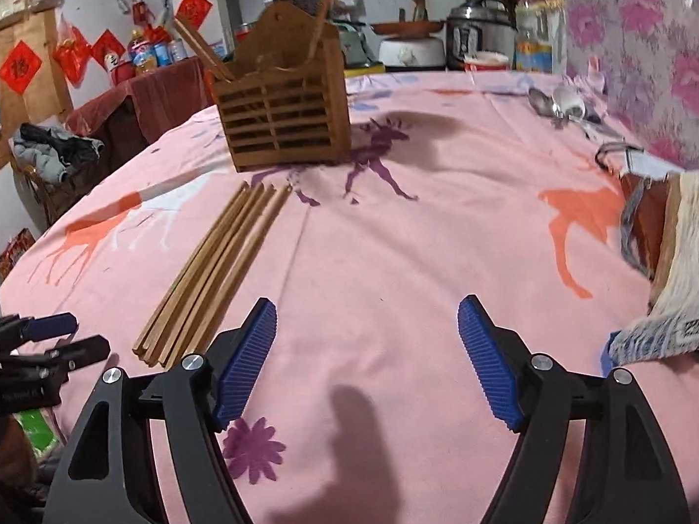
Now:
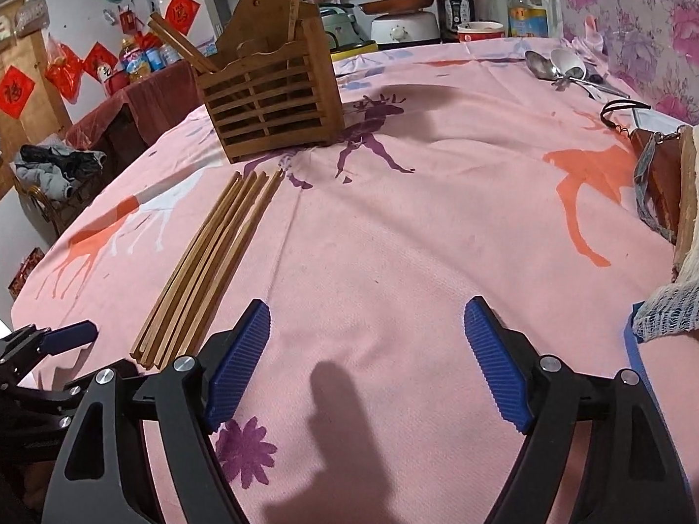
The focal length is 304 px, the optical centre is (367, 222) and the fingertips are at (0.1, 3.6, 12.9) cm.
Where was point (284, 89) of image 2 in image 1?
[298, 106]
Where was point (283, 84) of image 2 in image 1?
[298, 101]
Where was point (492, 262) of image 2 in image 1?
[487, 288]
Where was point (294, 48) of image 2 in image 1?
[313, 68]
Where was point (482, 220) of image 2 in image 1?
[480, 249]
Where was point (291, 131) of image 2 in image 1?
[301, 148]
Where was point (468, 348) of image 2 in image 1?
[463, 356]
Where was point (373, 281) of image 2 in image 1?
[378, 298]
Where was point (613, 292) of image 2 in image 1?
[593, 321]
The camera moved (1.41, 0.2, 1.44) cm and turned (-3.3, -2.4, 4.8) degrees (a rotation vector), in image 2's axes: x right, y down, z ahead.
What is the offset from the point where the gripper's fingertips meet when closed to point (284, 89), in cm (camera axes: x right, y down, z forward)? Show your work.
Same point in image 1: (298, 106)
Lens distortion: too large to triangulate
Depth ≈ 28.0 cm
Right of the camera ≈ -8.4 cm
Down from the camera ≈ -13.6 cm
From the fingertips = (right, down, depth) − fingertips = (-8.4, -13.6, 28.0) − (0.1, 3.6, 12.9) = (-8.5, -17.2, 15.1) cm
Between the fingers? no
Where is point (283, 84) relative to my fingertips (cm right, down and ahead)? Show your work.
Same point in image 1: (298, 101)
Lens distortion: too large to triangulate
Depth ≈ 27.8 cm
Right of the camera ≈ -8.5 cm
Down from the camera ≈ -14.1 cm
From the fingertips = (right, down, depth) − fingertips = (-8.5, -14.1, 27.8) − (0.1, 3.6, 12.9) = (-8.6, -17.7, 14.9) cm
Between the fingers? no
